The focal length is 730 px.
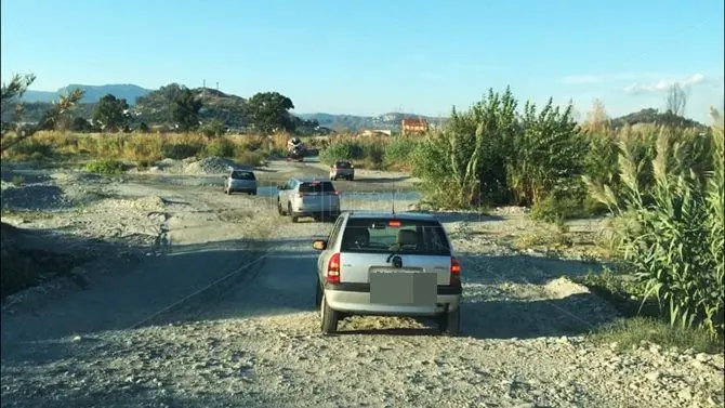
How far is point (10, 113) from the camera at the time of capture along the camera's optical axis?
5.34 meters

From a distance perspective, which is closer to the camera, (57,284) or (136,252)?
(57,284)

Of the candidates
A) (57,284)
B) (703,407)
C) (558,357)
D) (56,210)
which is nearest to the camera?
(703,407)

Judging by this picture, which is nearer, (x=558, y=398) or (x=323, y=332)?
(x=558, y=398)

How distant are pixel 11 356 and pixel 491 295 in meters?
8.35

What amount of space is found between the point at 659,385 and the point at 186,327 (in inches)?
228

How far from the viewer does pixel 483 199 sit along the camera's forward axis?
30.6 m

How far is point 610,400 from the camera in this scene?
22.5ft

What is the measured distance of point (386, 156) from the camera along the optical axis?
47.0 m

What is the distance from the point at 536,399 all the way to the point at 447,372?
1.11 metres

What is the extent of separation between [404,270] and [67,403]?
13.9ft

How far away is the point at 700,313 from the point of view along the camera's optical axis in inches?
354

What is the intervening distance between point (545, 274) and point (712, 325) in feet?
20.3

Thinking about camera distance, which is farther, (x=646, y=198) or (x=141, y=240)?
(x=141, y=240)

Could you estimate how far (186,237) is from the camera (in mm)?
20125

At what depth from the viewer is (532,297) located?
1240 centimetres

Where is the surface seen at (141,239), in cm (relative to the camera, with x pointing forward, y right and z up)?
(1816, -554, -89)

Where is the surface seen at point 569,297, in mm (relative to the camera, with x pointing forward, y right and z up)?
(12211, 3488, -1566)

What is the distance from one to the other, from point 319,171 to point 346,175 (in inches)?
72.0

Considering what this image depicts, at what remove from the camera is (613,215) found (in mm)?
10062

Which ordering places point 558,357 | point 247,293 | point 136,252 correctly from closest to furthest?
point 558,357, point 247,293, point 136,252

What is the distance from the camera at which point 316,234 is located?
21.6 metres

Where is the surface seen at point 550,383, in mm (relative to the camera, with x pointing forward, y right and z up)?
(7316, 1893, -1812)
